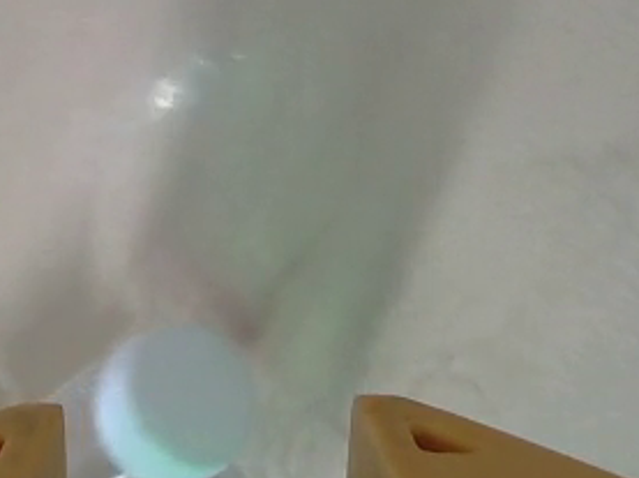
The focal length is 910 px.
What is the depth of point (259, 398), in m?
0.268
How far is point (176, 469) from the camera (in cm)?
22.0
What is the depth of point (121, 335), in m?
0.301
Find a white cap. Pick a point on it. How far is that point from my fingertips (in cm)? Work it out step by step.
Where the fingertips would meet: pixel (211, 442), depth ≈ 9.4 cm
White cap: pixel (176, 391), depth ≈ 22.9 cm
Forward = object depth - fingertip depth = 22.9 - 9.4 = 13.5 cm
Right of the fingertips ≈ -0.8 cm
Down from the fingertips ≈ 3.6 cm
Distance = sqrt(forward^2 + right^2 + down^2) = sqrt(13.5^2 + (-0.8)^2 + 3.6^2) = 14.0 cm
